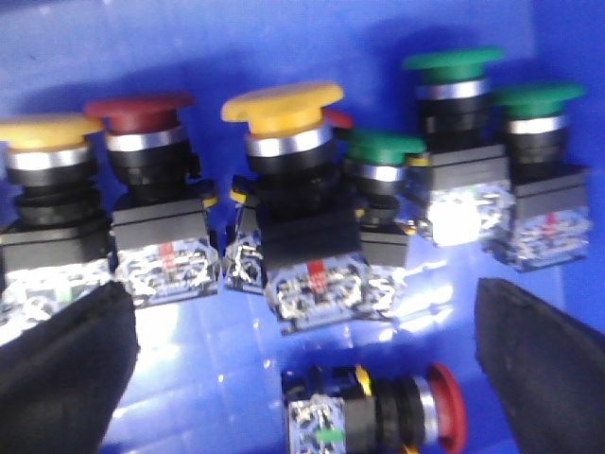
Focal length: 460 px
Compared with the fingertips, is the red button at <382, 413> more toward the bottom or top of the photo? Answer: bottom
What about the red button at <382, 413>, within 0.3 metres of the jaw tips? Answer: yes
